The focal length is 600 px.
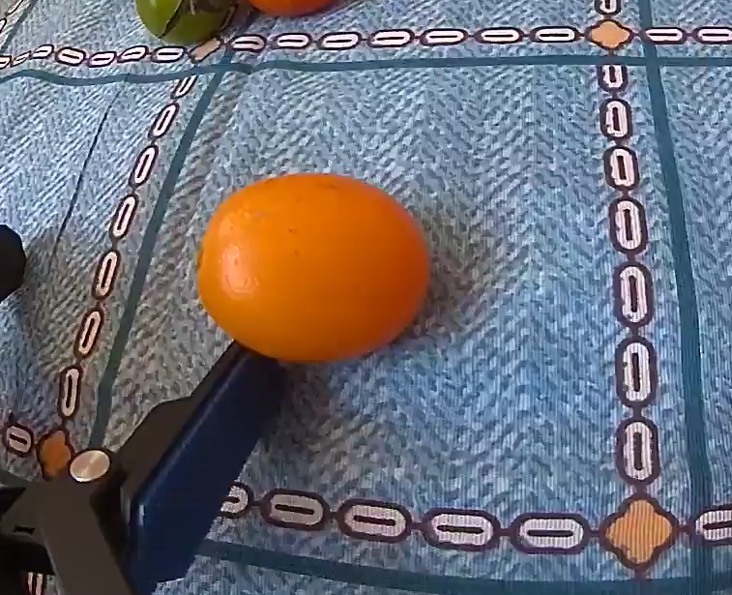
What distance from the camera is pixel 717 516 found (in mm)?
89

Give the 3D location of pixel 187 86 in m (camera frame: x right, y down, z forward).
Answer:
(-0.058, -0.061, 0.170)

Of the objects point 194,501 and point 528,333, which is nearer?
point 194,501

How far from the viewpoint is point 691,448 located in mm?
96

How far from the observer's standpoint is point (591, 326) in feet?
0.365

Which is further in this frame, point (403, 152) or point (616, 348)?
point (403, 152)

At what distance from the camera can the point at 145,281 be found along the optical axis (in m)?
0.142

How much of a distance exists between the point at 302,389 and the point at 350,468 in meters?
0.019

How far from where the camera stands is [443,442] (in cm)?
11.0

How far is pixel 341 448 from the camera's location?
0.114 m

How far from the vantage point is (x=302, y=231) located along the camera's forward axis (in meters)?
0.101

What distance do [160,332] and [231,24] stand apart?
107 millimetres

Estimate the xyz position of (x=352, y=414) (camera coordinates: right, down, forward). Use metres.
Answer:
(-0.003, 0.023, 0.117)

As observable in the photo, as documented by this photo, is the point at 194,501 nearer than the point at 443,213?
Yes

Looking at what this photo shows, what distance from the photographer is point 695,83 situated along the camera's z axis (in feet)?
0.421

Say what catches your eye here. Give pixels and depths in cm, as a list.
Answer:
- lone orange (314, 267): 10.0 cm

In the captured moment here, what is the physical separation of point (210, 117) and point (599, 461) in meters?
0.132
